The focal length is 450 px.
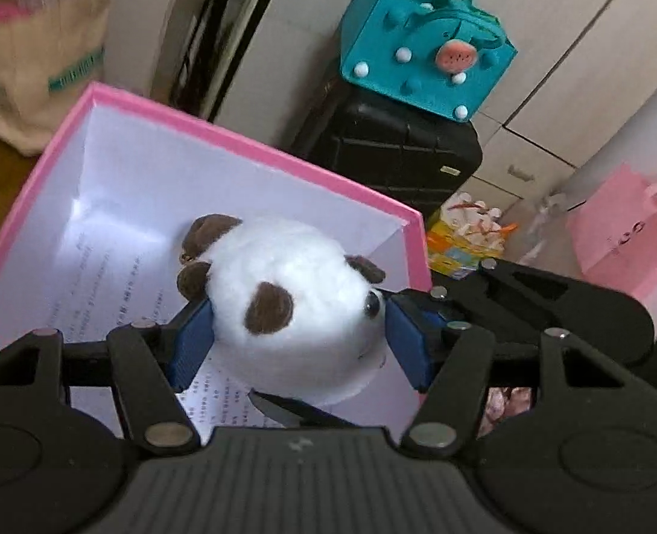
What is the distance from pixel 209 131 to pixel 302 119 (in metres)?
0.879

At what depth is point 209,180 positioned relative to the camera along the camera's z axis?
248 mm

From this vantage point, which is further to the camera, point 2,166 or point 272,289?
point 2,166

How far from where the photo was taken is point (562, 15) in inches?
31.22

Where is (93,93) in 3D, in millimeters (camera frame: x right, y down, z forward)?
(-118, -84, 193)

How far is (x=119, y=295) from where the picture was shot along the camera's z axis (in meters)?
0.257

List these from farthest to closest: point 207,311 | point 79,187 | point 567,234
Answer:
1. point 567,234
2. point 79,187
3. point 207,311

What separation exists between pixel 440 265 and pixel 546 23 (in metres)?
0.760

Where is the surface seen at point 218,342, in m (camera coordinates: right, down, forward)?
(-0.036, 0.026, 0.146)

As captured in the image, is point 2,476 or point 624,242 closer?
point 2,476

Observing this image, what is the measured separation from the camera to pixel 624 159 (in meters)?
1.050

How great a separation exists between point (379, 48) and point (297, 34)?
0.787 ft

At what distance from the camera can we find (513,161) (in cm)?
117.9

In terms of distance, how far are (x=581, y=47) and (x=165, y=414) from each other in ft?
3.751

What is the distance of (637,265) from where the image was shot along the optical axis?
872mm

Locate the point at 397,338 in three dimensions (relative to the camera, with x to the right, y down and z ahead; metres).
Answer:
(0.021, 0.022, 0.135)

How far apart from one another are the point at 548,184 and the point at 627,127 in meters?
0.314

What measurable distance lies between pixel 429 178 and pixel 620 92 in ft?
2.093

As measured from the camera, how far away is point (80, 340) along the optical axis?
0.231 metres

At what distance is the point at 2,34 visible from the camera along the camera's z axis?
0.545 meters

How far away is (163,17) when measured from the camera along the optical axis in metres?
0.908

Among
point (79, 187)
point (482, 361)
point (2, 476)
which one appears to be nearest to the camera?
point (2, 476)

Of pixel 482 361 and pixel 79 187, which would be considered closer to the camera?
pixel 482 361
